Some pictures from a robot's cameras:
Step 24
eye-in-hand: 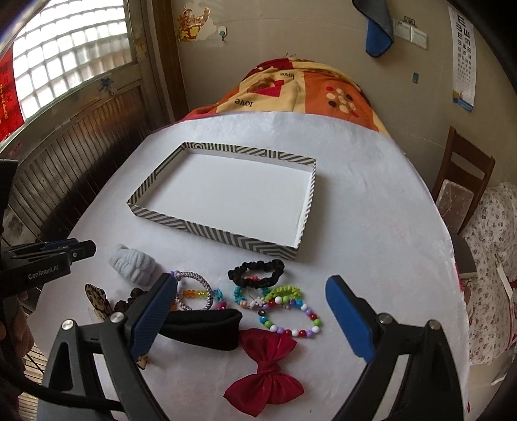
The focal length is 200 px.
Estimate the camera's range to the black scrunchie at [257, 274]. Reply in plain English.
About 27 centimeters.

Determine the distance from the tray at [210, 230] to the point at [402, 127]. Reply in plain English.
It comes to 91 centimeters.

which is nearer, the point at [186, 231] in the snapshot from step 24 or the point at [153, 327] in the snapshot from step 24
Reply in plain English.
The point at [153, 327] in the snapshot from step 24 is the nearer one.

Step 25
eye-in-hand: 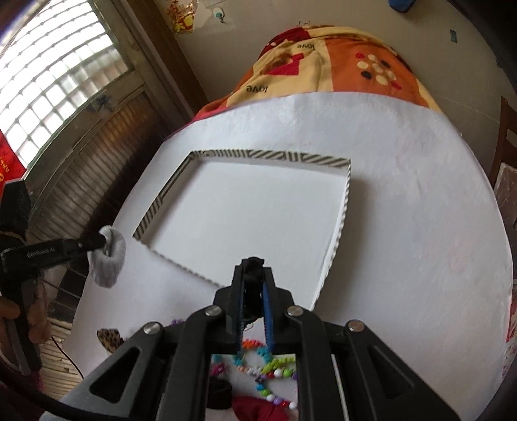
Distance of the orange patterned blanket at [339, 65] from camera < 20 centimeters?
No

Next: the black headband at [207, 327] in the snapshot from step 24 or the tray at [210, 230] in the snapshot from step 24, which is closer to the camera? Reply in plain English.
The black headband is nearer the lens.

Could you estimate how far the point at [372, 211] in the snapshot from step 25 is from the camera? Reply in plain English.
Roughly 24 centimeters.

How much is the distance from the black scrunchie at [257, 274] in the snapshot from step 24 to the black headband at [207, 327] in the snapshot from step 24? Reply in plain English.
It's about 11 centimeters.

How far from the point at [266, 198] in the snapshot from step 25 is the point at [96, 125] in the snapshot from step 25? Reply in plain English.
Just about 55 centimeters.

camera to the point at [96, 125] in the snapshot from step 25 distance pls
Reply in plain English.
About 41 centimeters.

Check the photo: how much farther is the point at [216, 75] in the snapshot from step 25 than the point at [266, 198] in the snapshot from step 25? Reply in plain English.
The point at [216, 75] in the snapshot from step 25 sits 33 centimeters further back.

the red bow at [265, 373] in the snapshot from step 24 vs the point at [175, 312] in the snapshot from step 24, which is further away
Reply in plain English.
The point at [175, 312] in the snapshot from step 24 is further.

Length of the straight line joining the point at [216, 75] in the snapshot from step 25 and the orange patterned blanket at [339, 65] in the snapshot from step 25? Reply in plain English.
Approximately 51 centimeters.

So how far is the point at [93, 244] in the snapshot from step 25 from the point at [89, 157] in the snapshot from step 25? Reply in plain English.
Straight line: 43 centimeters.

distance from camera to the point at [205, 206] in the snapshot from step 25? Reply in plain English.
About 35 centimeters from the camera.

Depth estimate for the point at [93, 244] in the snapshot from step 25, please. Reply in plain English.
Its depth is about 18 centimeters.

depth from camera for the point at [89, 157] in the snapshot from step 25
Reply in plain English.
That's 42 centimeters.

